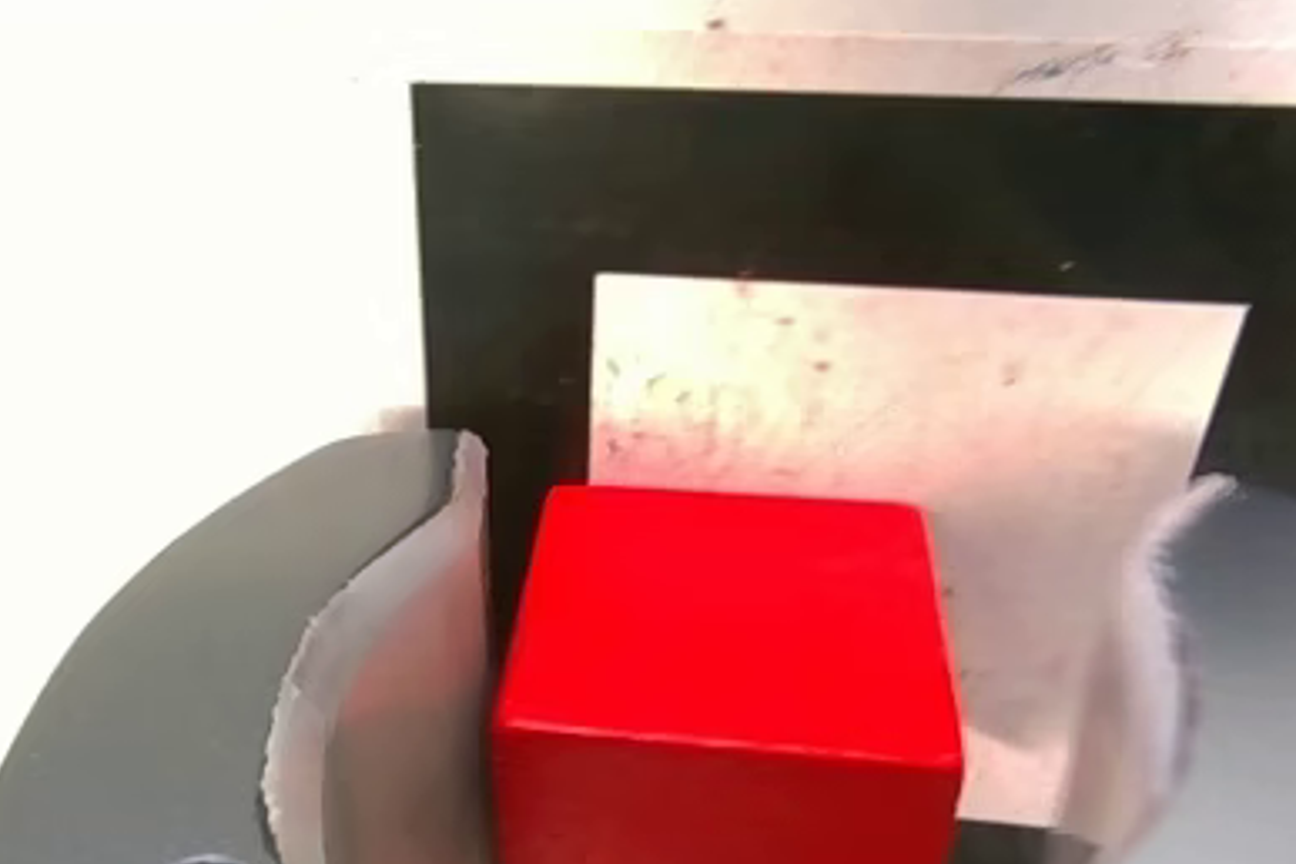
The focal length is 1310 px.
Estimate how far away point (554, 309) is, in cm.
13.4
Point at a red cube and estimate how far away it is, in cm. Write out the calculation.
Pixel: (728, 735)
Edges: (493, 724), (959, 730)
Size in pixels = √((959 − 493)² + (730 − 724)²) = 466 px
Actual size ≈ 4.0 cm
Distance = focal length × actual size / size in pixels = 1310 × 4.0 / 466 = 11.2 cm
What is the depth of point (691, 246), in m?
0.128
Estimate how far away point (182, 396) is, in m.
0.149
